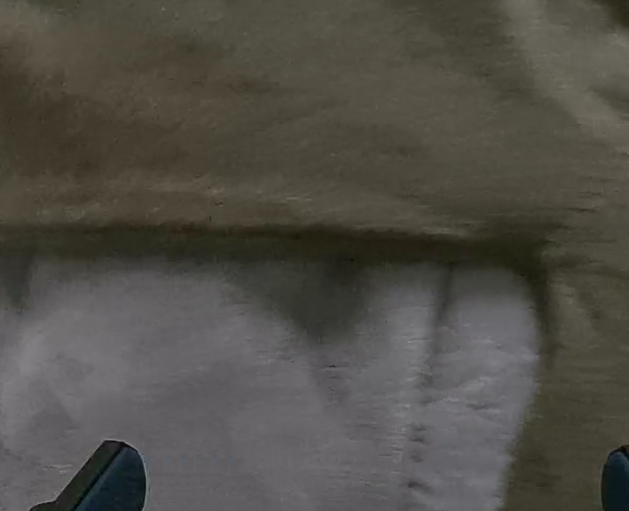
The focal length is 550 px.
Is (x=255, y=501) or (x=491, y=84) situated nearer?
(x=255, y=501)

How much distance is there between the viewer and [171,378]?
0.180 meters

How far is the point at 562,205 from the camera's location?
20.5 centimetres

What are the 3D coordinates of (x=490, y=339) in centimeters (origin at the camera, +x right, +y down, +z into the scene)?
(6.5, 3.1, 19.6)

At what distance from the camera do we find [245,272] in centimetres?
19.2

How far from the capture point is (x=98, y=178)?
0.631 feet

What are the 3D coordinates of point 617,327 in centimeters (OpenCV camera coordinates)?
(11.8, 2.7, 19.1)

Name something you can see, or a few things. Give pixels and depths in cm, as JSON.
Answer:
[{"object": "pale lavender bedcover", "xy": [206, 480], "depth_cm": 17.1}, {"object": "tan garment", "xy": [276, 126], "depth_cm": 20.2}]

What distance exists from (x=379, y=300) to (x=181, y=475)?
0.305ft

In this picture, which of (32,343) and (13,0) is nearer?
(32,343)

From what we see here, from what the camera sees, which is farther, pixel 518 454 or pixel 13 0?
pixel 13 0

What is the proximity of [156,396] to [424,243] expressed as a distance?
0.359 ft

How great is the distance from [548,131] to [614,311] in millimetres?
80

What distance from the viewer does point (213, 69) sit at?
0.672ft

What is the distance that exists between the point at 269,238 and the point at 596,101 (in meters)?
0.159

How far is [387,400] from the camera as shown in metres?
0.185

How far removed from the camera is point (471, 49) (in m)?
0.220

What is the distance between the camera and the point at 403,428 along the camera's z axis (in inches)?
7.24
